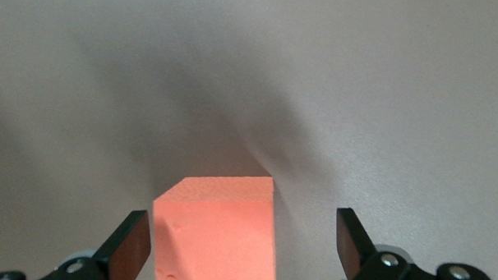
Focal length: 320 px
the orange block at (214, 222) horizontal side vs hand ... left
